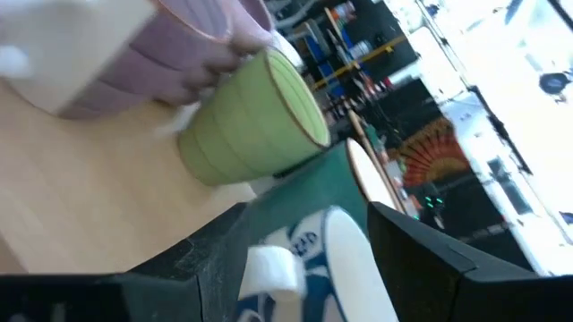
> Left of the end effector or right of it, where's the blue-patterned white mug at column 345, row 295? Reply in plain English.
With the gripper as reference, the blue-patterned white mug at column 345, row 295 sits to the right.
